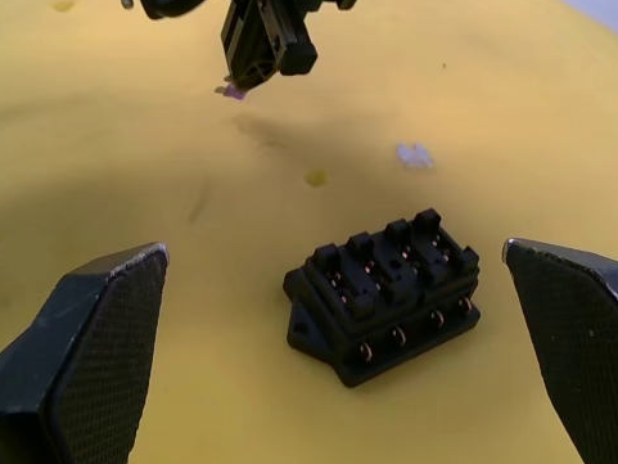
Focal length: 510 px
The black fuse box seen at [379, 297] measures 0.05 m across.
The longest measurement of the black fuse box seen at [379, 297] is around 0.08 m.
